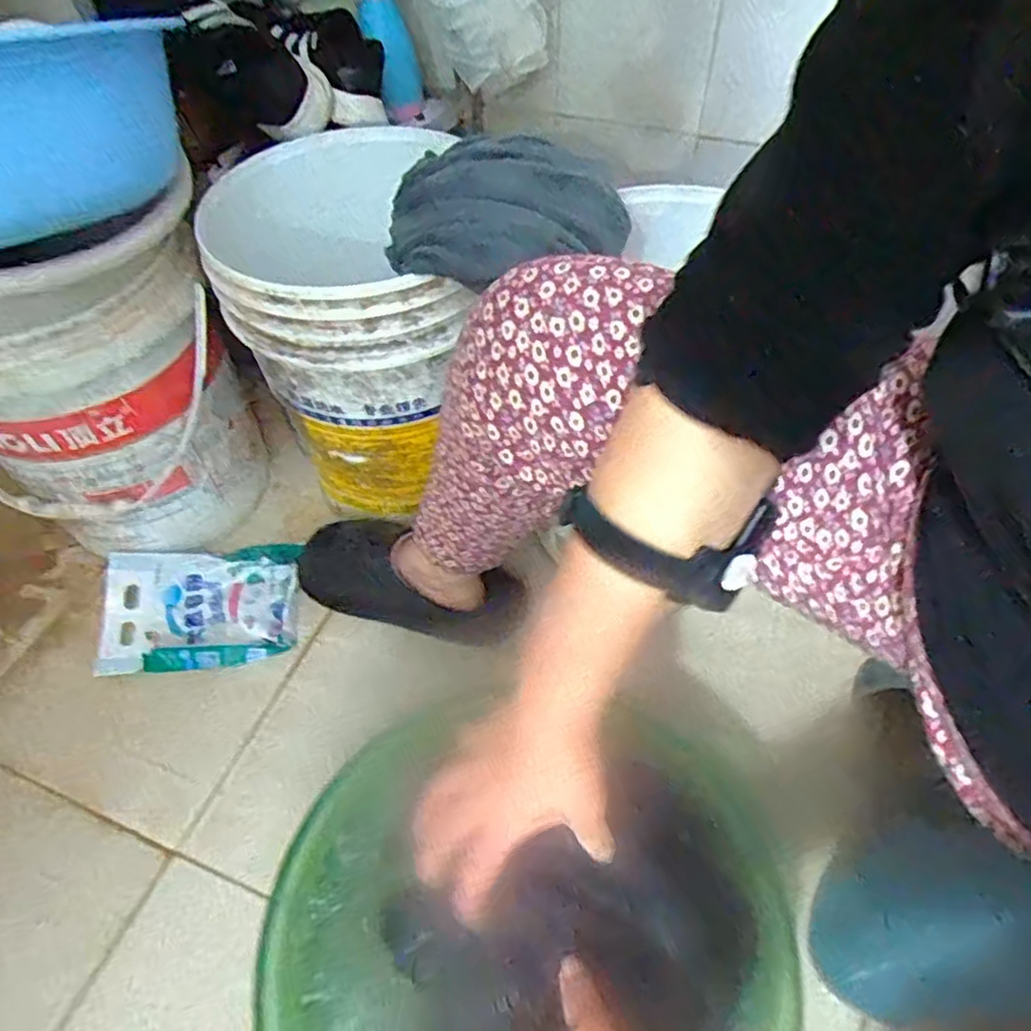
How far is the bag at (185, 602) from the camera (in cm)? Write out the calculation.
Endpoints: (101, 618), (296, 607)
Actual size ≈ 23.1 cm
Apparent size = sqrt((296 - 101)^2 + (618 - 607)^2) = 195 px
Focal length ≈ 690 px
Depth = focal length * actual size / apparent size = 690 * 23.1 / 195 = 81.7 cm
